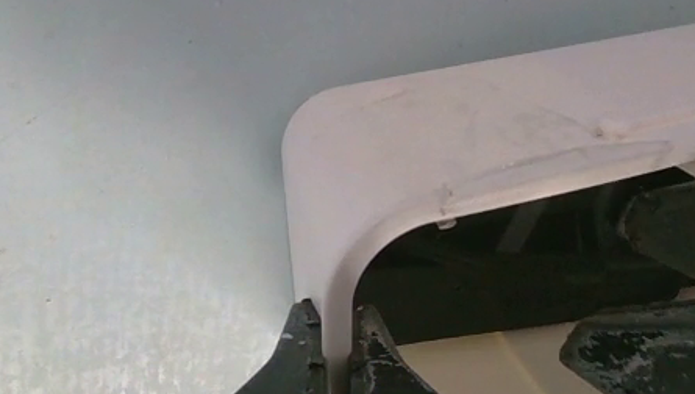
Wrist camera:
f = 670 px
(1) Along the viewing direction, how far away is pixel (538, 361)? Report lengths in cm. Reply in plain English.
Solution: From the viewpoint of this photo, pixel (538, 361) is 19.3 centimeters away.
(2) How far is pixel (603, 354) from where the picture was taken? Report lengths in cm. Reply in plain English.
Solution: The z-distance from the camera to pixel (603, 354) is 12.7 centimeters.
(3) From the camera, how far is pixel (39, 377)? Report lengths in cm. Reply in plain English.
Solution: The estimated depth of pixel (39, 377) from the camera is 15.1 centimeters.
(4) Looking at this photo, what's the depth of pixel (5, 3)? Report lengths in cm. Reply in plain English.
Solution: The range from the camera to pixel (5, 3) is 11.5 centimeters.
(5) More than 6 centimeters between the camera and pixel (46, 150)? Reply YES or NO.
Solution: YES
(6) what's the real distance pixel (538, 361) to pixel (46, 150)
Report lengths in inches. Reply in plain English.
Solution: Between pixel (538, 361) and pixel (46, 150), the distance is 5.6 inches.
